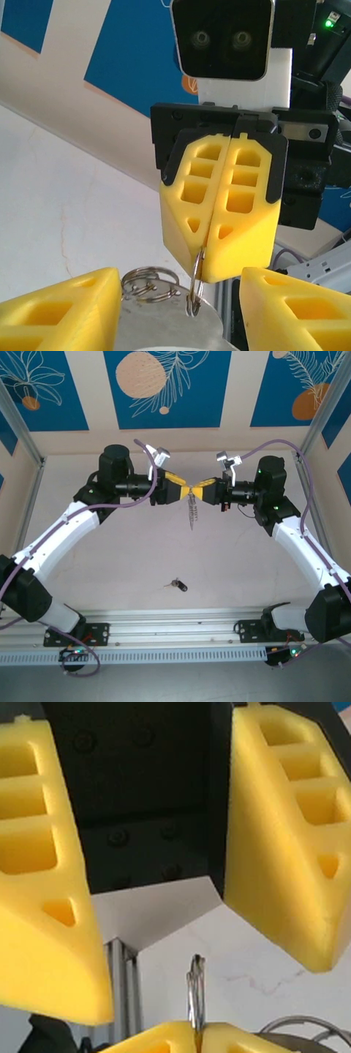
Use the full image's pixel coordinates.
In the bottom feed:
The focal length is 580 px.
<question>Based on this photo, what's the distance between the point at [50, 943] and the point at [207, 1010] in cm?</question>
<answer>Approximately 57.8 cm.</answer>
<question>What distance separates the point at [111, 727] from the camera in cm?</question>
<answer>Approximately 15.0 cm.</answer>
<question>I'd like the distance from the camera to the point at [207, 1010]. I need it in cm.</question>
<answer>Approximately 65.3 cm.</answer>
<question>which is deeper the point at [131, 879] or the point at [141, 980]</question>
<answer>The point at [141, 980].</answer>
